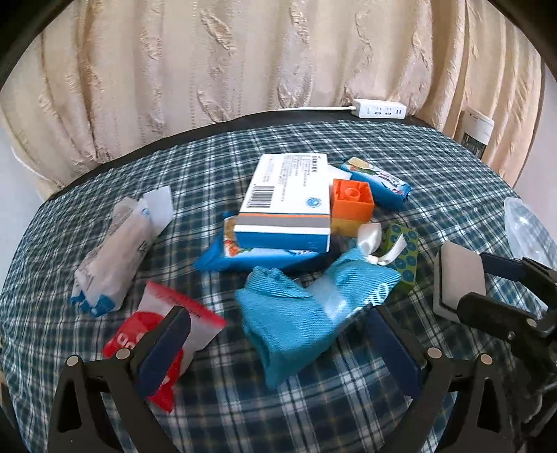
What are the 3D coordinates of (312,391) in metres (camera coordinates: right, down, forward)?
(0.020, 0.088, 0.107)

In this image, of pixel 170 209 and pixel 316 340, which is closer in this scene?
pixel 316 340

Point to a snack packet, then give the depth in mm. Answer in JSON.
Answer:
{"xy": [243, 254], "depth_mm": 151}

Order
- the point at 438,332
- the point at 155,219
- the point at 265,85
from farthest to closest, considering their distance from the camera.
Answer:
1. the point at 265,85
2. the point at 155,219
3. the point at 438,332

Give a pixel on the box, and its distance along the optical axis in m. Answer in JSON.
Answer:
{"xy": [287, 198], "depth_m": 0.154}

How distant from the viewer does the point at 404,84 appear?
0.387 meters

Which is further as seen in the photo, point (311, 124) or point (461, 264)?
point (311, 124)

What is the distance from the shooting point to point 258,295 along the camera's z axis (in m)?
0.109

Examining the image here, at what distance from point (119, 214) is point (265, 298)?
0.166 meters

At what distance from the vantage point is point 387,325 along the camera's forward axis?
8.3 centimetres

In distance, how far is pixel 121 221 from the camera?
15.6 cm

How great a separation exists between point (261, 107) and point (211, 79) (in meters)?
0.131

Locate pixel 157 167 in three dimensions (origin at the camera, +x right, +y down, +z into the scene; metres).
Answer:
(-0.205, -0.130, 0.299)

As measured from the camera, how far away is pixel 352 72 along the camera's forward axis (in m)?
0.366

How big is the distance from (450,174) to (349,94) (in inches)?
12.29

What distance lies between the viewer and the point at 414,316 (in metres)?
0.133

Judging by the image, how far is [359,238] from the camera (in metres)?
0.138

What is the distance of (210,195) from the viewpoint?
23.2 centimetres

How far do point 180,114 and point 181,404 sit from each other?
478 mm
